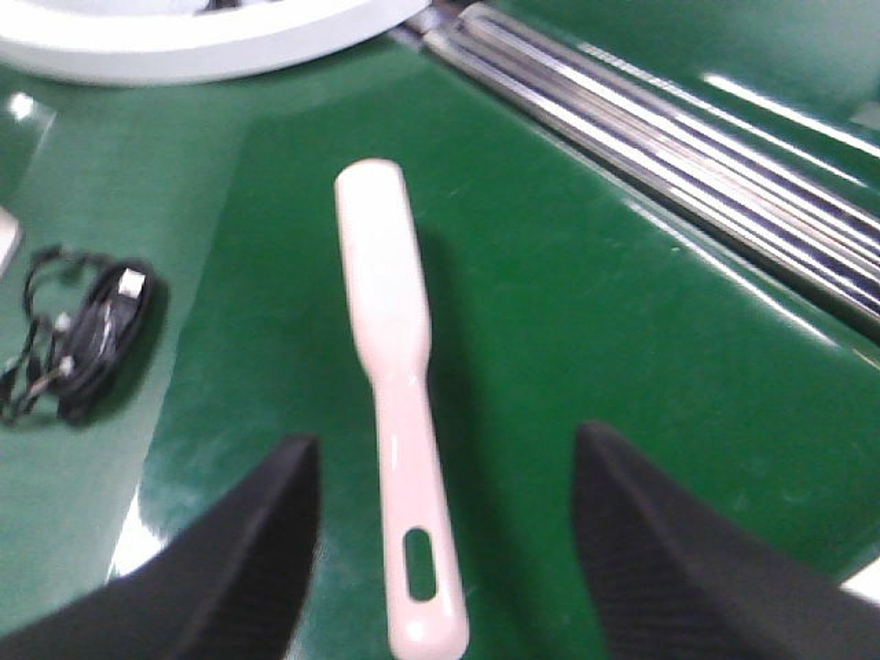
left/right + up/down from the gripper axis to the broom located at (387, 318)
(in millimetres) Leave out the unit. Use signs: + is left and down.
23, 49

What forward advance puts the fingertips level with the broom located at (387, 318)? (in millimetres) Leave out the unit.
197

